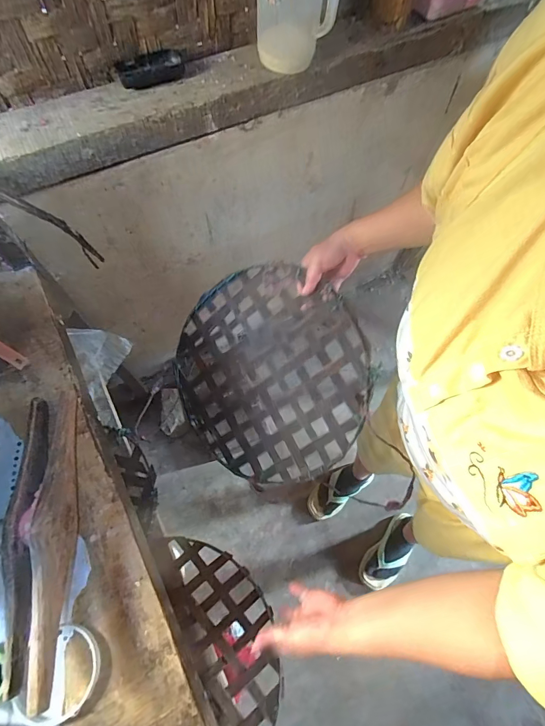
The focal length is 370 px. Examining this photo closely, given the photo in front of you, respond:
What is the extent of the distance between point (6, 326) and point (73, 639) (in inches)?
16.77

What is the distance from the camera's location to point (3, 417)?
503mm

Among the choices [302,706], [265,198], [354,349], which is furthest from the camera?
[302,706]

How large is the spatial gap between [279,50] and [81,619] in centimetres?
86.9

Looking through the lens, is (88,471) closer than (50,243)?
Yes

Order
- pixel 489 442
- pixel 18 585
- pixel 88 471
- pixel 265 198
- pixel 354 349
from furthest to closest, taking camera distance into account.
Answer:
pixel 265 198, pixel 354 349, pixel 88 471, pixel 18 585, pixel 489 442

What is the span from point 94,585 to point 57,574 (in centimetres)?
6.4

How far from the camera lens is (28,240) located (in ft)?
2.17

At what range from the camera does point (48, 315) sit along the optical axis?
56.0 centimetres

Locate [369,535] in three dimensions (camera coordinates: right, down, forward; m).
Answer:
(0.301, 0.533, 1.134)

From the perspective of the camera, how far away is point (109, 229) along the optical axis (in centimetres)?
72.9

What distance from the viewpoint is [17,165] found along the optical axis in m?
0.56

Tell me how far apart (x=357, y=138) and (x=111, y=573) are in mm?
939

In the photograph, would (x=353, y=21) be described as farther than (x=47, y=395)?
Yes

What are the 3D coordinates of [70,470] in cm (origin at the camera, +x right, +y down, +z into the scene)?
(-24.5, 13.1, 44.9)

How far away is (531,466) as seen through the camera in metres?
0.24

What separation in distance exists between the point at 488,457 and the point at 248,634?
1.841 ft

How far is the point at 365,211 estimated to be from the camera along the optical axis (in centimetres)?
108.2

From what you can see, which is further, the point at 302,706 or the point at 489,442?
the point at 302,706

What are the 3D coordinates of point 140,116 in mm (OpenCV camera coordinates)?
(-209, -393, 596)

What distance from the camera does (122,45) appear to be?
1.947 feet

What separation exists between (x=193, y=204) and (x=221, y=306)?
0.884 feet

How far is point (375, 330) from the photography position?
1504mm
